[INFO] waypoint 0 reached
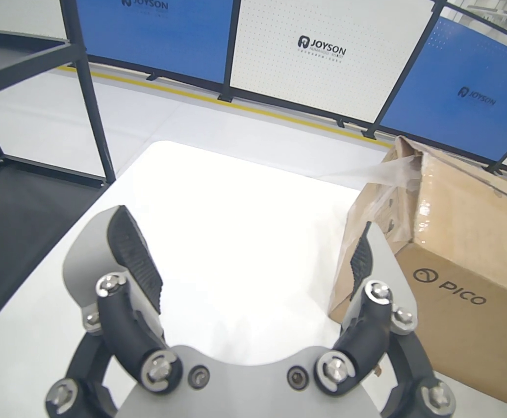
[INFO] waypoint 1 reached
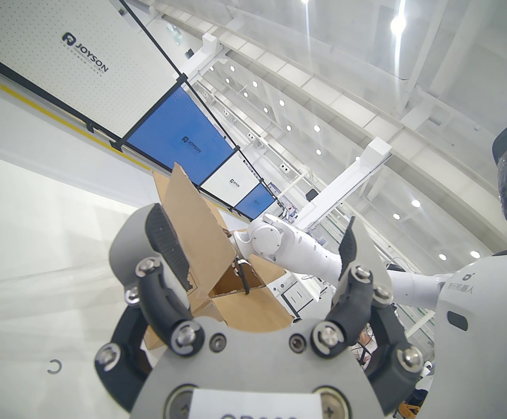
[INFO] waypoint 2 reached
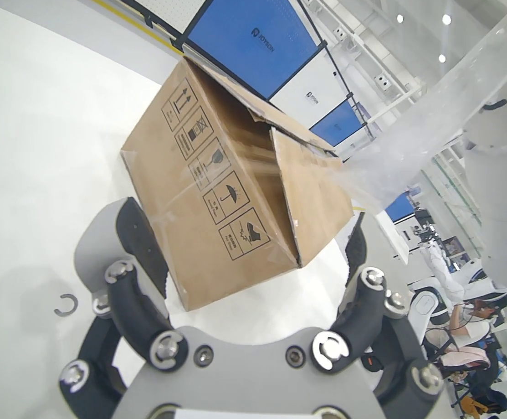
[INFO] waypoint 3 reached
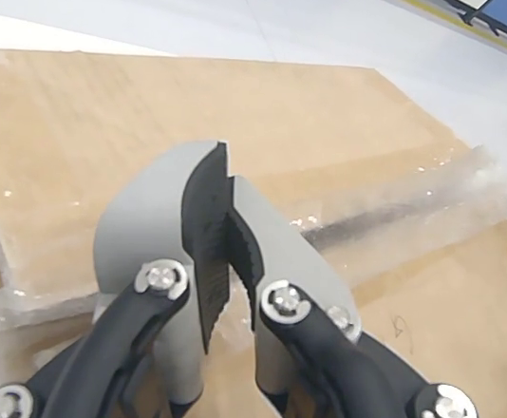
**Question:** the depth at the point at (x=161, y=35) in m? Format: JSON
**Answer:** {"result_m": 1.54}

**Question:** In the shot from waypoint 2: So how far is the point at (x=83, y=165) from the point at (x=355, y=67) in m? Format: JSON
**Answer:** {"result_m": 6.71}

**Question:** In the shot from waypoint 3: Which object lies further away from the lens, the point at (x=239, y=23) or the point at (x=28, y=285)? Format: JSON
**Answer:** {"result": "point at (x=239, y=23)"}

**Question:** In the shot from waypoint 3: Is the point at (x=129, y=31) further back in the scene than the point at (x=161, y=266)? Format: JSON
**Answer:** {"result": true}

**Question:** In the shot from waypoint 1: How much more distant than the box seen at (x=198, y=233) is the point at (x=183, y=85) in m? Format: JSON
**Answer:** {"result_m": 1.95}

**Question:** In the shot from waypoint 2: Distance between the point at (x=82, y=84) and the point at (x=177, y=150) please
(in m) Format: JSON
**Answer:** {"result_m": 0.22}

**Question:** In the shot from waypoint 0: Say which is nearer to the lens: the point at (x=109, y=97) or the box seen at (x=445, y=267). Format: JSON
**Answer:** {"result": "box seen at (x=445, y=267)"}

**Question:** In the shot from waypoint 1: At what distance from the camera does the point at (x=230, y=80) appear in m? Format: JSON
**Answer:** {"result_m": 7.36}

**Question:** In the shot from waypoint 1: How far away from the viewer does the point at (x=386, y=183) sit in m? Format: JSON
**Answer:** {"result_m": 5.68}

